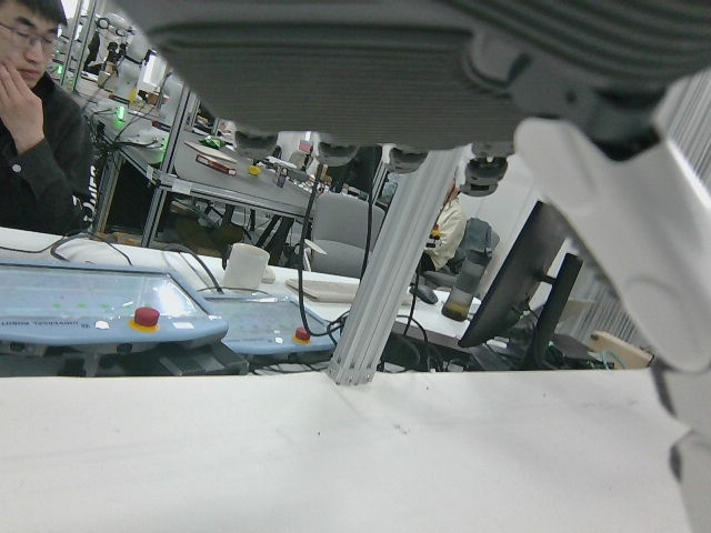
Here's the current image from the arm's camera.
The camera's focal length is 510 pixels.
nearer item, the spot at pixel x=283, y=468 vs the spot at pixel x=9, y=104: the spot at pixel x=283, y=468
depth to the spot at pixel x=417, y=102: 0.087 m
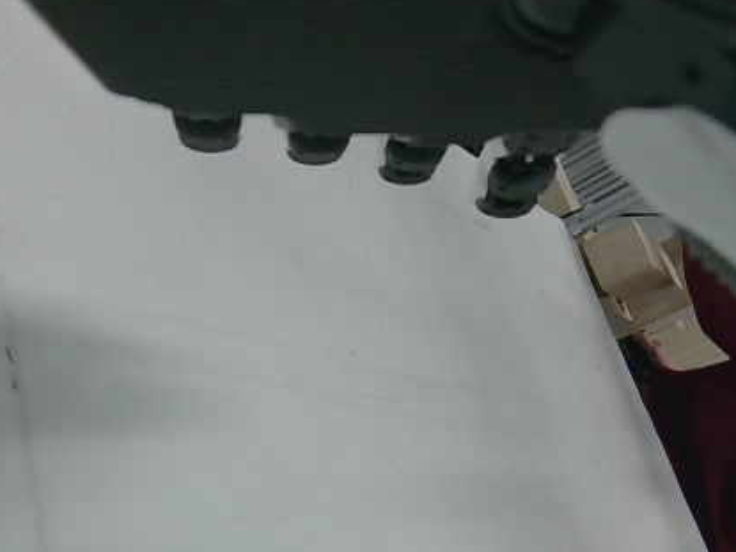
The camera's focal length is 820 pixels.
nearer item, the spot at pixel x=375, y=325 vs the spot at pixel x=674, y=31: the spot at pixel x=674, y=31
depth to the spot at pixel x=192, y=357: 0.445 m
